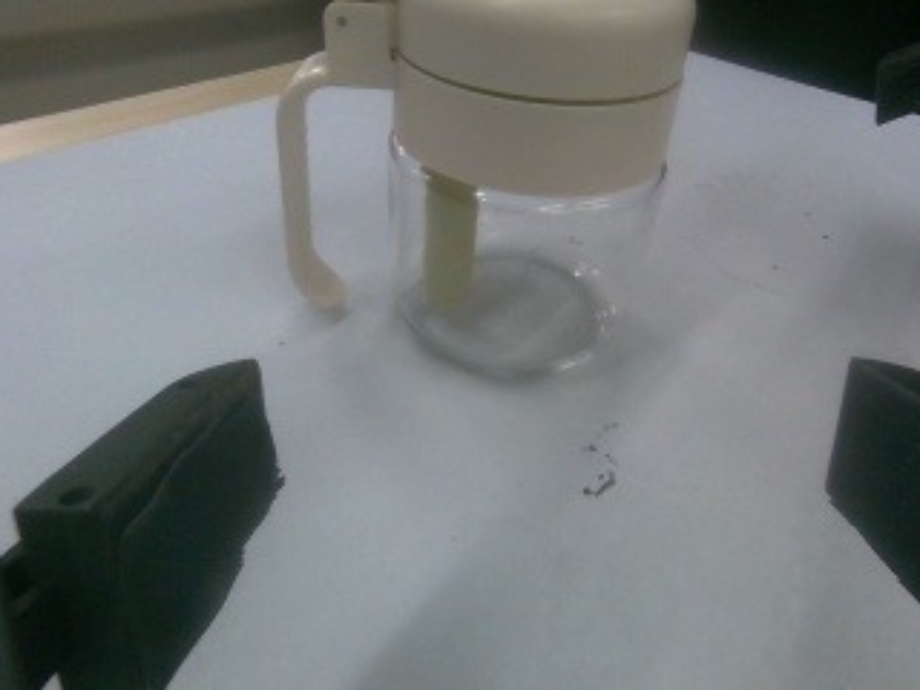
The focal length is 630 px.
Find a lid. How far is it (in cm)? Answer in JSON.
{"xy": [521, 50], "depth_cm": 14.2}
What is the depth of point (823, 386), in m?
0.221
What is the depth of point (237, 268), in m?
0.243
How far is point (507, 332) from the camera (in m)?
0.196
